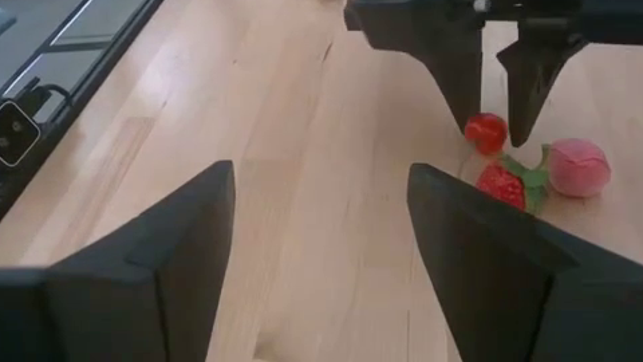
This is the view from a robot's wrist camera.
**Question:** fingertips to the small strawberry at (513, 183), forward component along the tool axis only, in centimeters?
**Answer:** About 11.1 centimeters

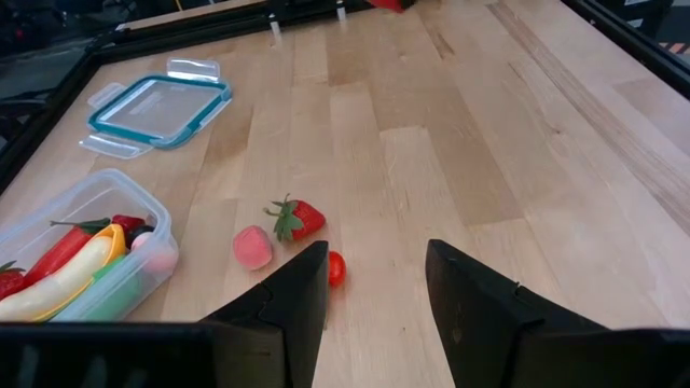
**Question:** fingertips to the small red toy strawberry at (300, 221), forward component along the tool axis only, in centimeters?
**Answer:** About 14.7 centimeters

